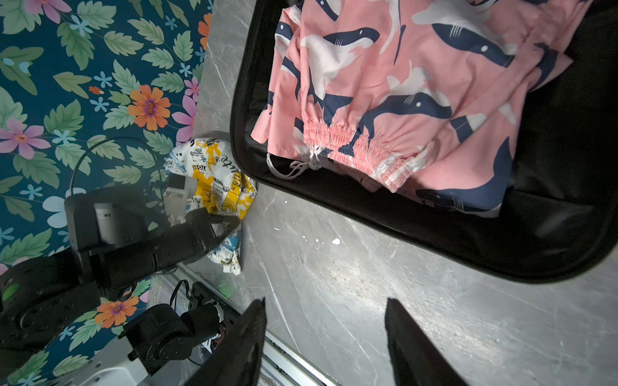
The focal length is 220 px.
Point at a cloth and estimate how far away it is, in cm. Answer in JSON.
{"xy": [400, 85], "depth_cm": 22.8}
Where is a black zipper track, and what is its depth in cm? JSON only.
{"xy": [529, 280], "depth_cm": 14.8}
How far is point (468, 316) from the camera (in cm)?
25.1
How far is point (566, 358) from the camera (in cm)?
21.0
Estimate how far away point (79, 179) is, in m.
0.487
